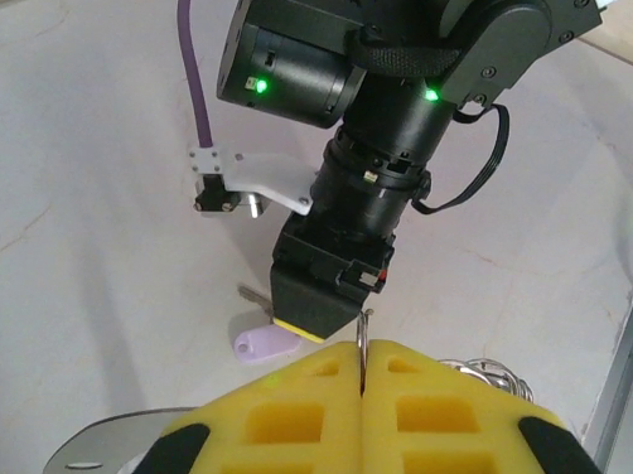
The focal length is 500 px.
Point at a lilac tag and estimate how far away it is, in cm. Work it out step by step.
Location: (267, 342)
Opposite edges: (263, 327), (272, 359)
Span in pixels = √((272 - 263)² + (359 - 327)²) = 33 px
Real span ≈ 2.3 cm
Distance = focal length · real span / span in pixels = 500 · 2.3 / 33 = 34.8 cm
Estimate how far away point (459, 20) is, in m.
0.207
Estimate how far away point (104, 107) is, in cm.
47.8
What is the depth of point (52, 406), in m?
0.304
